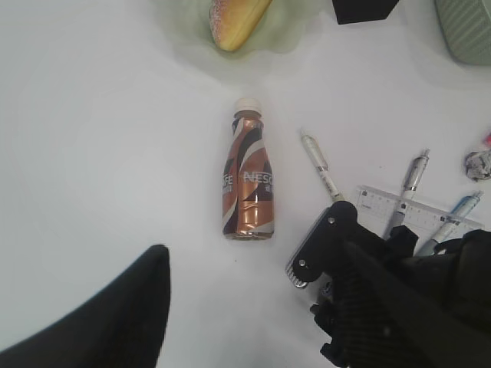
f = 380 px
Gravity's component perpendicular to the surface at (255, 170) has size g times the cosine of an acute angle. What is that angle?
About 14 deg
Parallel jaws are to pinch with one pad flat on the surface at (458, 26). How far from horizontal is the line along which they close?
About 6 deg
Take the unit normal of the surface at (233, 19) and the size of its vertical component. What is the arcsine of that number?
About 66 deg
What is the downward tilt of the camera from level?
About 78 deg
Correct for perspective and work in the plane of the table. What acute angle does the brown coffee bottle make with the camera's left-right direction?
About 89 deg
